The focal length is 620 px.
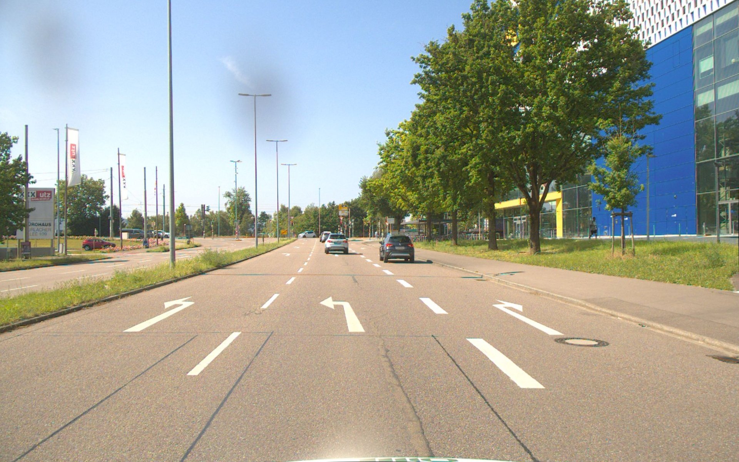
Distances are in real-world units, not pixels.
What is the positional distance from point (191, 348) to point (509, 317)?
19.7 feet

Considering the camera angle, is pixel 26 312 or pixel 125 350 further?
pixel 26 312

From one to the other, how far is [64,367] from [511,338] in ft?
19.3

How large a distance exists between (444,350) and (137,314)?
20.0ft

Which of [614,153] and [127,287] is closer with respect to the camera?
[127,287]

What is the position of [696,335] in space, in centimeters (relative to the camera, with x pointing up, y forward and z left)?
(-158, 954, -493)

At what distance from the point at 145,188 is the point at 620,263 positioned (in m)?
69.3

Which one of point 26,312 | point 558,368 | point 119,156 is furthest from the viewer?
point 119,156

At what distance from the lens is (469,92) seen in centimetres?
3257

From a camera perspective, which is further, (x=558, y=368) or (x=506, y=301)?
(x=506, y=301)

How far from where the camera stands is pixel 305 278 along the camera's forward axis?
20674 mm

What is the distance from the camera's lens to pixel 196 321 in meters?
10.5

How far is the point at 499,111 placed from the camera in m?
33.2

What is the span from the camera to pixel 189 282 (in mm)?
18658

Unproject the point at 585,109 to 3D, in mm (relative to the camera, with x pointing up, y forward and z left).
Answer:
(5768, 32035, -10821)

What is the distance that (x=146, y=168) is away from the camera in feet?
261

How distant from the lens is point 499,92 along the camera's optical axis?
30580 mm

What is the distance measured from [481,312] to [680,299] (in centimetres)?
435

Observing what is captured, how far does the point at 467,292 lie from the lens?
16.5 m

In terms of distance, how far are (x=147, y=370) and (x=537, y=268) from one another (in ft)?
62.4

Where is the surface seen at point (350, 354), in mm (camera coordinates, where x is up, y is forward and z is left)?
(-1492, 7682, 311)

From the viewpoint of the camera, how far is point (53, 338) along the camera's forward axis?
876 centimetres

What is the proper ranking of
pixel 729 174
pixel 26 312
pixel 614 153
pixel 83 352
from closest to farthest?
pixel 83 352 → pixel 26 312 → pixel 614 153 → pixel 729 174
